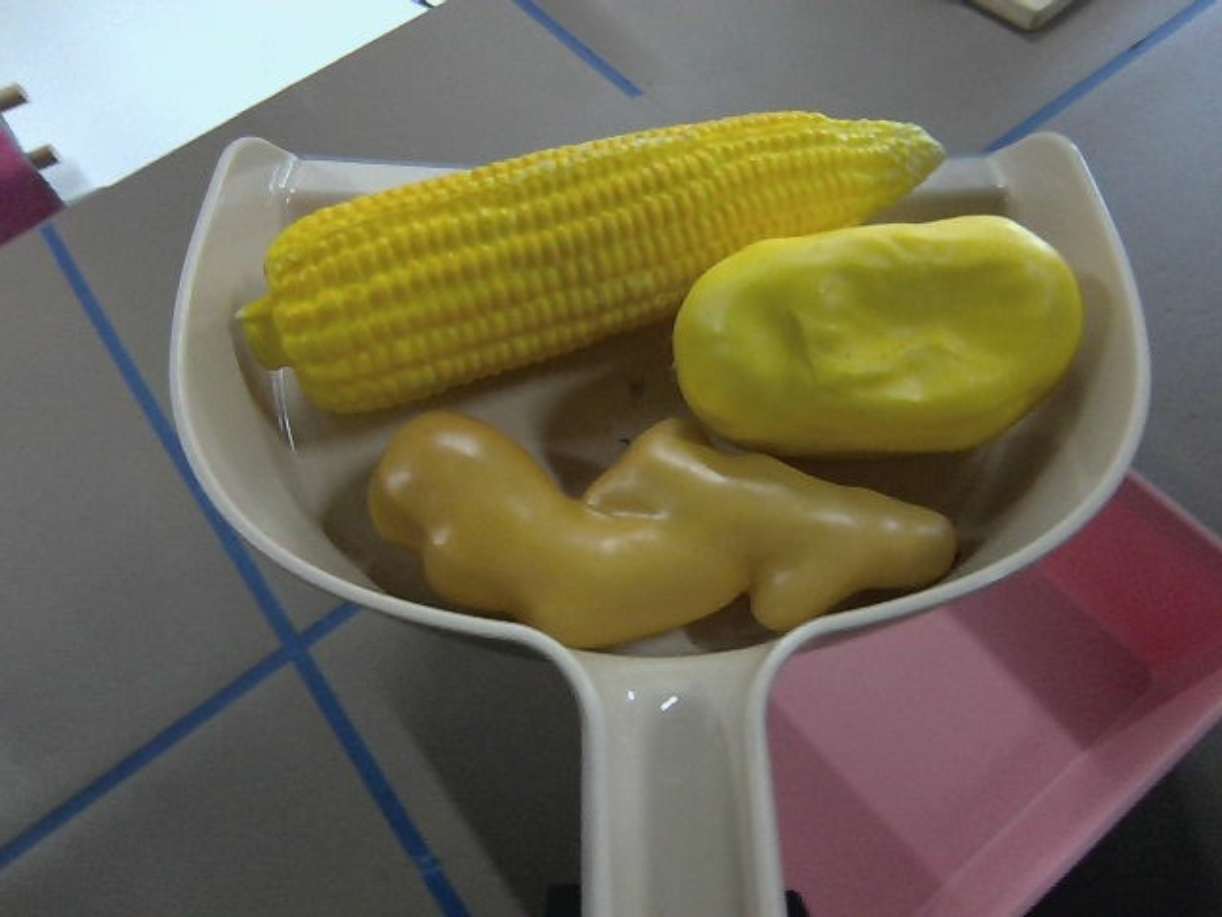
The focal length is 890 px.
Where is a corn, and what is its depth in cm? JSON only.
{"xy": [413, 291], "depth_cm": 19.9}
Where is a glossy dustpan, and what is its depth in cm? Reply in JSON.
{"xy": [676, 793], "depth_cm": 14.1}
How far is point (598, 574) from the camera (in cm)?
17.9
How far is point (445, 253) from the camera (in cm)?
20.0
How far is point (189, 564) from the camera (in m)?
0.508
